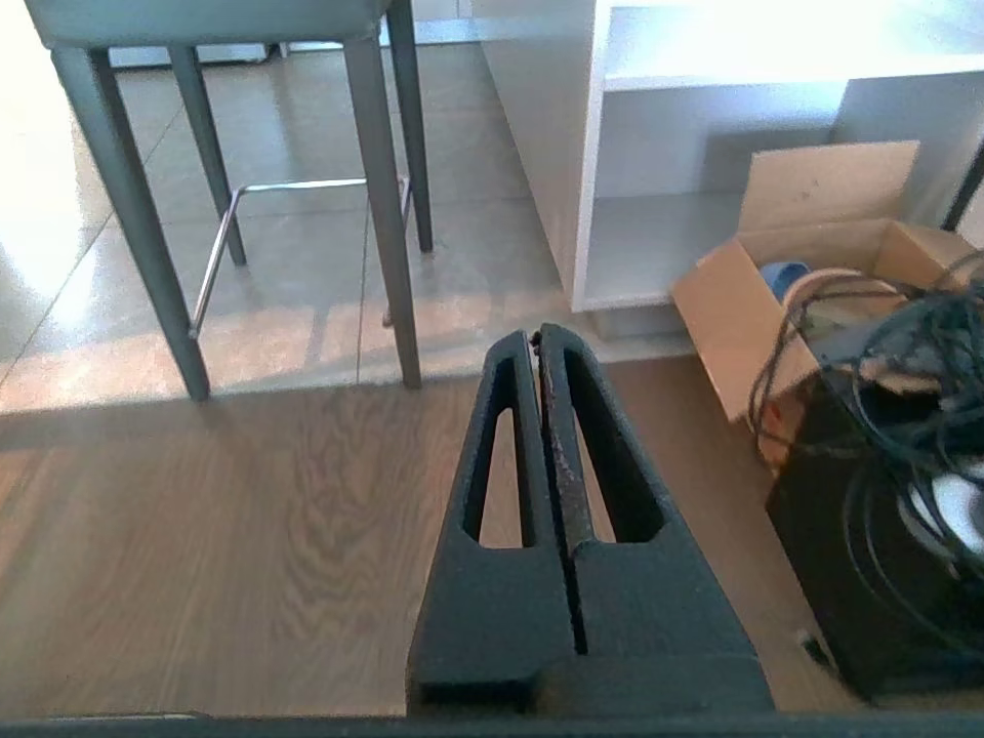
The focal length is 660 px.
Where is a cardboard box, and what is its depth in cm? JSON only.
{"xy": [819, 211], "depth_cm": 95.4}
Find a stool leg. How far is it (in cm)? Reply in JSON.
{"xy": [86, 73], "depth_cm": 74.2}
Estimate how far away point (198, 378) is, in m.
1.030
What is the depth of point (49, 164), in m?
1.709
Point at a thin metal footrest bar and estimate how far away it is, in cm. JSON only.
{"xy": [227, 218], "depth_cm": 122.2}
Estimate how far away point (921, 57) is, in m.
0.838
